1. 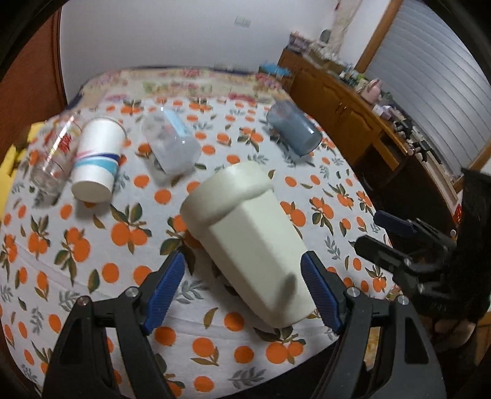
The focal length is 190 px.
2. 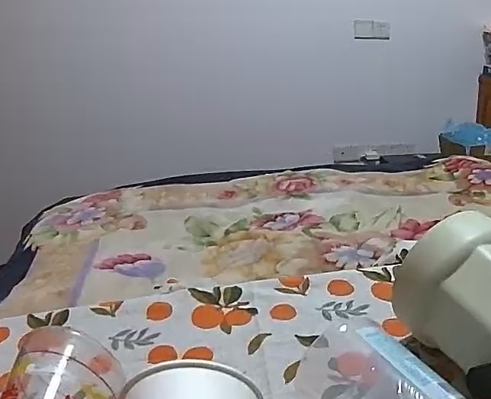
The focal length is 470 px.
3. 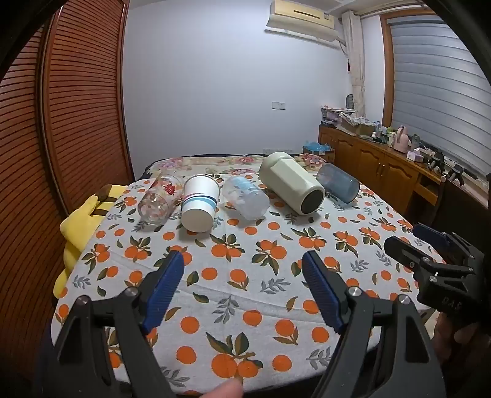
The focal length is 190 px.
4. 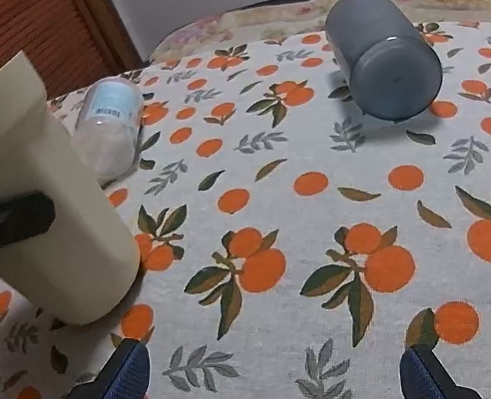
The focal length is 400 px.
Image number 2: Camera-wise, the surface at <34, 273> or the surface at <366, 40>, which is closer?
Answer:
surface at <34, 273>
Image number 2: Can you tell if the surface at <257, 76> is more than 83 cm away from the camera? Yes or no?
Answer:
Yes
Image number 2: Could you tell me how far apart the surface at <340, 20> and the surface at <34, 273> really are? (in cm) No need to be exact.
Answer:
166
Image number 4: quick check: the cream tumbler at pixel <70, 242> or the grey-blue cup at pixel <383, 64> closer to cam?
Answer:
cream tumbler
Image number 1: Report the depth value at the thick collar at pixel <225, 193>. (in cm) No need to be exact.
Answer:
13
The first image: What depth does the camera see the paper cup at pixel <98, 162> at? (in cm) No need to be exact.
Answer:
15
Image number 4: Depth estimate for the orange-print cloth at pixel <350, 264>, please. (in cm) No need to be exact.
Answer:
19
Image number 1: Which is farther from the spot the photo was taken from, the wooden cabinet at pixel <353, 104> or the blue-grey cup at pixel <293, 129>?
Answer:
wooden cabinet
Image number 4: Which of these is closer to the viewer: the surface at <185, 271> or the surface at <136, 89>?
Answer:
surface at <185, 271>
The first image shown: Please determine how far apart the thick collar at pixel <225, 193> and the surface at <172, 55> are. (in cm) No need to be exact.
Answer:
213
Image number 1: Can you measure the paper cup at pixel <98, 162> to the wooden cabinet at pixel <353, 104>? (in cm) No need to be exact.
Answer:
160
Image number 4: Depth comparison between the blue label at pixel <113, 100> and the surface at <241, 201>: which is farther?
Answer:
blue label at pixel <113, 100>
